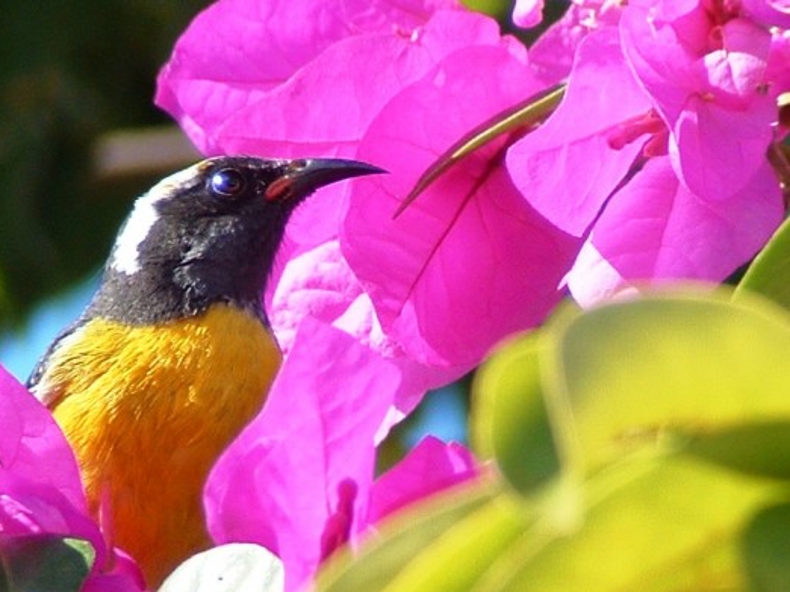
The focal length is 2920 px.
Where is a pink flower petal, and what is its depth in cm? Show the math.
Location: (453, 223)
Edge pixels: (450, 56), (456, 377)
Span in the image = sqrt((456 - 450)**2 + (377 - 56)**2) = 321 px
True span ~ 5.0 cm
Depth = focal length * true span / span in the image = 2920 * 5.0 / 321 = 45.5 cm
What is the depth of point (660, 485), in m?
0.319
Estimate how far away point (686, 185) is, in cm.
41.9
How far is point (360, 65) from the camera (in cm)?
45.7
